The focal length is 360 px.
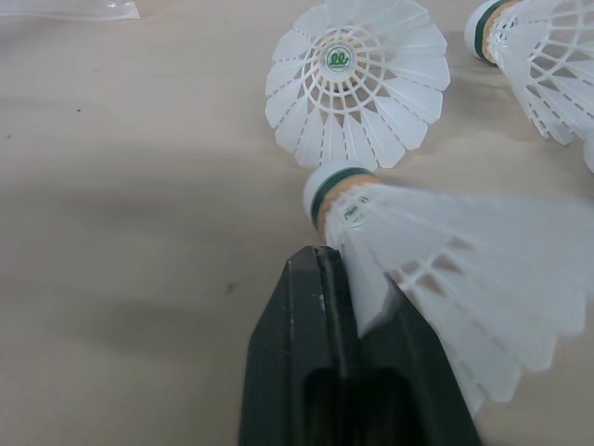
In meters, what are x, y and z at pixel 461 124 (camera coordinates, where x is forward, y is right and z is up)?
(0.168, 0.076, 0.047)

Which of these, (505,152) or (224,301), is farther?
(505,152)

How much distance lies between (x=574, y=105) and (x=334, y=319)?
147 mm

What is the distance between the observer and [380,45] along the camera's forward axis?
0.492 ft

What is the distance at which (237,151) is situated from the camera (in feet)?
0.562

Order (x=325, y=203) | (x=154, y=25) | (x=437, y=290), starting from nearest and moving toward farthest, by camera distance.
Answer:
(x=437, y=290) < (x=325, y=203) < (x=154, y=25)

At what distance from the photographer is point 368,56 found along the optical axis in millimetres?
152

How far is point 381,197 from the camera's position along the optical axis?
0.349ft

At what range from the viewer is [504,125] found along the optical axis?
0.163 meters

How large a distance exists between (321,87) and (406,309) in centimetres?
11.8

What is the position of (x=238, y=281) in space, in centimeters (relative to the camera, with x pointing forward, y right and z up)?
(12.0, -2.0, -1.9)

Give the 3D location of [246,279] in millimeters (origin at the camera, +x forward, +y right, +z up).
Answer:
(120, -17, -18)

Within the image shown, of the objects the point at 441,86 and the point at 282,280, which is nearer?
the point at 282,280

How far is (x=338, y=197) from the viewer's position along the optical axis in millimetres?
110

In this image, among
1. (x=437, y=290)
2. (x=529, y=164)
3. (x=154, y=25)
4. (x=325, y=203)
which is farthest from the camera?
(x=154, y=25)

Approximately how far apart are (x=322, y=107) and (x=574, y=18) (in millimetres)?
109

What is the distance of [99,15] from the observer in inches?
12.93

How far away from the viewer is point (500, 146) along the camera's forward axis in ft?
0.508

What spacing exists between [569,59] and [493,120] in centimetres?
3.5

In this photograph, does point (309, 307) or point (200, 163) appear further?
point (200, 163)

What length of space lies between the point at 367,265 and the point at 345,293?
1.2 cm

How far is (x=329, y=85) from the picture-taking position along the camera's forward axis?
6.16 inches

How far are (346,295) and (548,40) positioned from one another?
0.521 ft
